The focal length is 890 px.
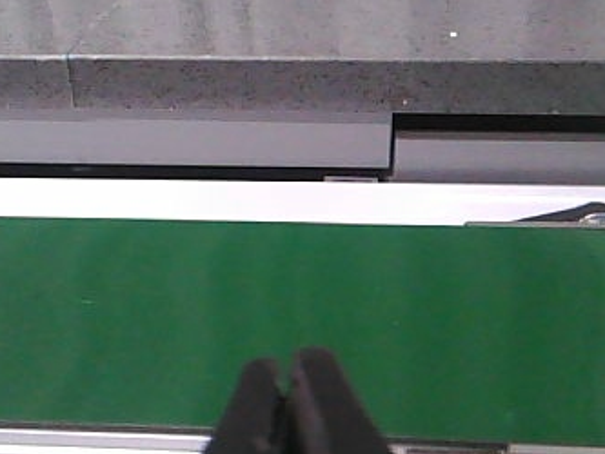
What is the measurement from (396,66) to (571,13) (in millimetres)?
165

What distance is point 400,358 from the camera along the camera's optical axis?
366 mm

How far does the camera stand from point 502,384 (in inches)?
13.88

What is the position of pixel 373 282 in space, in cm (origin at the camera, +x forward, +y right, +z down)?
(41.1, 3.2, 2.5)

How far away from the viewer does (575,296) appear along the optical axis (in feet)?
1.317

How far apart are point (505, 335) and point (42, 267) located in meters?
0.215

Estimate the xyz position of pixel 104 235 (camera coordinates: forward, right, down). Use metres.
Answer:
(0.447, -0.099, 0.004)

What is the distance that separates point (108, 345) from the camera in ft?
1.232

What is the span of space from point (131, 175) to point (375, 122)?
0.601ft

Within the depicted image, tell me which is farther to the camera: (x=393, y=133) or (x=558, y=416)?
(x=393, y=133)

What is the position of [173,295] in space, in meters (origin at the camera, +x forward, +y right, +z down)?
(0.405, -0.058, 0.031)

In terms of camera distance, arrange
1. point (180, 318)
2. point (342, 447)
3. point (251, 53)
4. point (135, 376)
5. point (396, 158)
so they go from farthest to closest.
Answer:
point (396, 158) → point (251, 53) → point (180, 318) → point (135, 376) → point (342, 447)

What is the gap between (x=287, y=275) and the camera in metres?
0.417

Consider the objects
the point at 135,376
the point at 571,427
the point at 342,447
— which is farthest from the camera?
the point at 135,376

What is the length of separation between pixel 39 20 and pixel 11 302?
328 millimetres

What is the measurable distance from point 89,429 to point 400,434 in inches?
4.51

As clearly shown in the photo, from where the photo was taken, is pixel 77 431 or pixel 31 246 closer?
pixel 77 431

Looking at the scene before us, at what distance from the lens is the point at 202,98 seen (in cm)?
60.6

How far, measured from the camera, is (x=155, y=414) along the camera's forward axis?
0.340 m

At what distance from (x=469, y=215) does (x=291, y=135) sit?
136 millimetres

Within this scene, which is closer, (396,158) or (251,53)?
(251,53)

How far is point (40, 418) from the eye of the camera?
1.110ft

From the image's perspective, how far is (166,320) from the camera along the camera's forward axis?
1.278 feet
